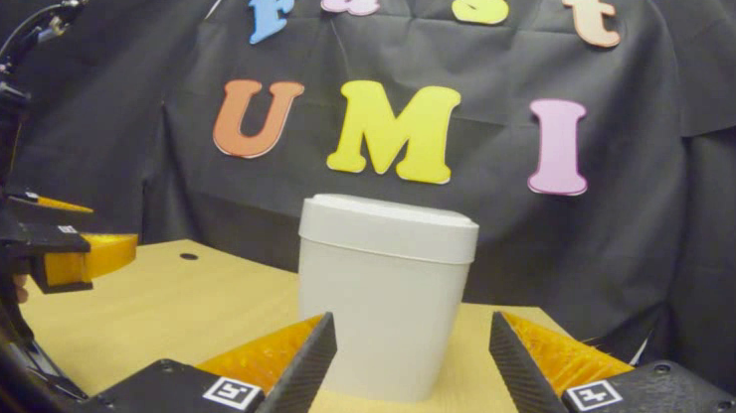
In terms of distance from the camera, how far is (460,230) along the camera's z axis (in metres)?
0.311

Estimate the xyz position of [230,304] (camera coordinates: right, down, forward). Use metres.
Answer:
(-0.300, 0.238, 0.605)

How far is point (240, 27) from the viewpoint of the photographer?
3.295ft

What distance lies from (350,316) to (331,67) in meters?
0.868

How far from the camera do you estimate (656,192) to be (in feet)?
2.016

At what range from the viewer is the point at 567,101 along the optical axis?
2.341 ft

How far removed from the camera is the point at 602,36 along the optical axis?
66.6 cm

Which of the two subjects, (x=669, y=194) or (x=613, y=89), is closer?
(x=669, y=194)

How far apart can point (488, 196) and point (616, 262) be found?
1.448 ft

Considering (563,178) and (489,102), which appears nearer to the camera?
(563,178)

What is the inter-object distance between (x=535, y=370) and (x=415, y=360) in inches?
11.14

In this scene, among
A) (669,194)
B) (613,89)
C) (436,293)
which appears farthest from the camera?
(613,89)

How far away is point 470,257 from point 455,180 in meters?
0.534

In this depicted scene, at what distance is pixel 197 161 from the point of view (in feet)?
3.219

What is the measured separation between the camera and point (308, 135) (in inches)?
36.19

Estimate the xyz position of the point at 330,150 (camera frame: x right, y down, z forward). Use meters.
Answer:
(-0.111, -0.183, 0.906)

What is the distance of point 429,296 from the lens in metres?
0.319

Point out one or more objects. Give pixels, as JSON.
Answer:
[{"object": "thin curved black stalk", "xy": [17, 31]}]
